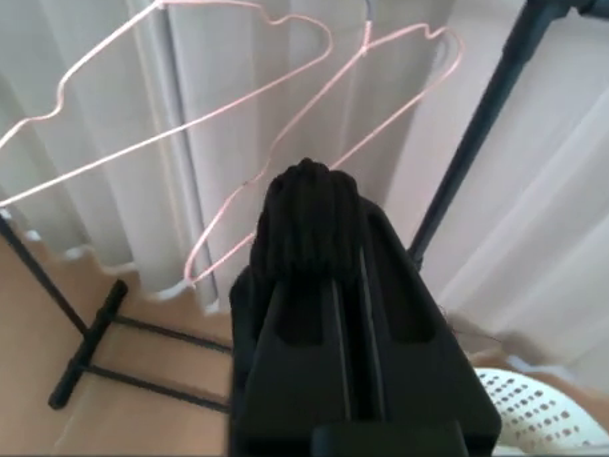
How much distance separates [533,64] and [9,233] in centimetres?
96.4

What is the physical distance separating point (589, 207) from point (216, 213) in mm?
750

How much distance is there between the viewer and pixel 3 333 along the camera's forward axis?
1.302 meters

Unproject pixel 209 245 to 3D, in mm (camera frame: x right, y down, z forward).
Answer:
(-237, 43, 1102)

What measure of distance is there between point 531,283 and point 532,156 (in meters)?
0.388

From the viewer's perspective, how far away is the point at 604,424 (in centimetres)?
129.6

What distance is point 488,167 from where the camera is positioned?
0.767 m

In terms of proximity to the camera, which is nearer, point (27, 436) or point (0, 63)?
point (0, 63)

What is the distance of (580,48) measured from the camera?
55.5 centimetres

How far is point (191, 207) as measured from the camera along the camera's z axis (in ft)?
3.206

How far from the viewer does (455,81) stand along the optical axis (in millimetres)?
614

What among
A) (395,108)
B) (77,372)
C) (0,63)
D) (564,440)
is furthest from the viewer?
(77,372)

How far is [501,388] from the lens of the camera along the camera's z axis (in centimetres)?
108.7

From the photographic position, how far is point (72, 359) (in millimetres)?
1252

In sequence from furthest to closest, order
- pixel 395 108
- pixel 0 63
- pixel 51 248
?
pixel 51 248 → pixel 0 63 → pixel 395 108

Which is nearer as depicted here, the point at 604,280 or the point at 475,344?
the point at 604,280

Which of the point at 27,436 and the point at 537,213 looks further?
the point at 27,436

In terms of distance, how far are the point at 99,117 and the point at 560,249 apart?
956mm

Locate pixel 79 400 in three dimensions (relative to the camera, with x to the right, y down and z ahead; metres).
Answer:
(-0.629, 0.482, 1.214)

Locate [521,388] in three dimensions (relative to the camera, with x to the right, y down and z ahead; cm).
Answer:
(53.5, 39.3, 105.5)

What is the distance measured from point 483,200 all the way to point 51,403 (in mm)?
1217

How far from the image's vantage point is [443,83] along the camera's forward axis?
24.28 inches

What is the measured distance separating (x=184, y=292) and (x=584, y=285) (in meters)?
1.136
